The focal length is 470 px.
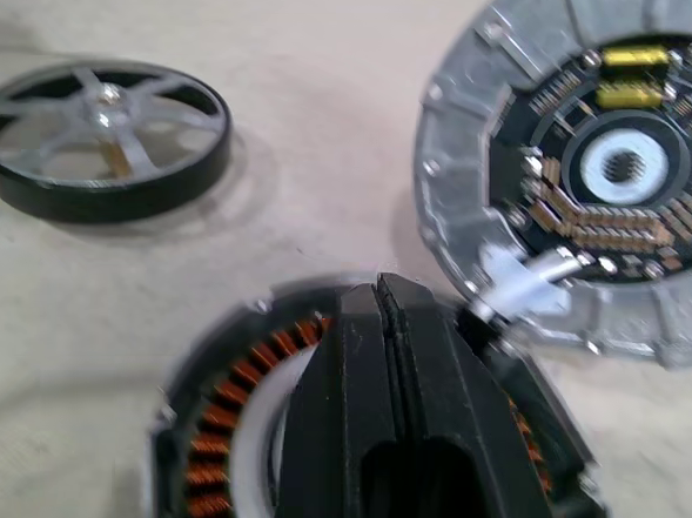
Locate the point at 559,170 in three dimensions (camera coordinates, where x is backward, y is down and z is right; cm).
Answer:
(-10.5, -2.0, 4.8)

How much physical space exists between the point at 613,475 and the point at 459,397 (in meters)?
0.09

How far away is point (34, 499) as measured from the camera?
4.02 inches

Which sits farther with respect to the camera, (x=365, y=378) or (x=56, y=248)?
(x=56, y=248)

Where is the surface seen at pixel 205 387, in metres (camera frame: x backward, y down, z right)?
(-0.101, 0.028, -0.031)

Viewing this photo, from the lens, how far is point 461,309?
0.12 meters

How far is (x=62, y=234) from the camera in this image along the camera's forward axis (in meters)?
0.15

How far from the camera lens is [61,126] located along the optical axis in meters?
0.15

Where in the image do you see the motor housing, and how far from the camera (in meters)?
(217,391), 0.101 meters

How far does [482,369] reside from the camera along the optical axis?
0.220 feet

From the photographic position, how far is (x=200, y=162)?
0.523 feet

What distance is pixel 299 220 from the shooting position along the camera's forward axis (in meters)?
0.17

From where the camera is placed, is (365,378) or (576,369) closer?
(365,378)

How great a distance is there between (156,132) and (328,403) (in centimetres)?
16.4

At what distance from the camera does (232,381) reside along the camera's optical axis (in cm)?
10.4

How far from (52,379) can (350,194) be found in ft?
0.40

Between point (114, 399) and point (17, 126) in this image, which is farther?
point (17, 126)
